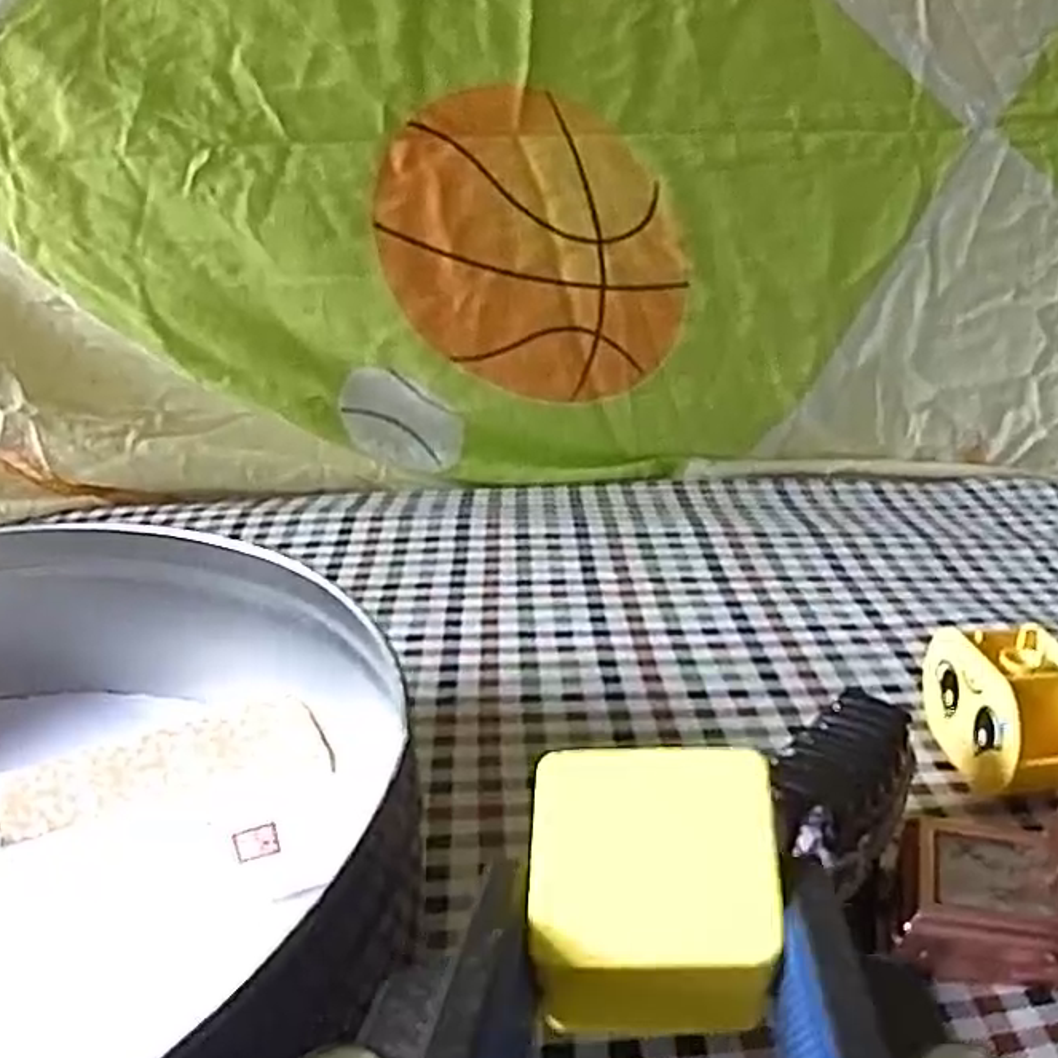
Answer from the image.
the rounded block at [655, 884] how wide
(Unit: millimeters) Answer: About 29 millimeters, judging by the image.
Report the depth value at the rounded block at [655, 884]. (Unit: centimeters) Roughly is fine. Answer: Depth: 11 centimeters.
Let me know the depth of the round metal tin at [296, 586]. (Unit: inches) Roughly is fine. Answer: The round metal tin at [296, 586] sits about 10 inches away.
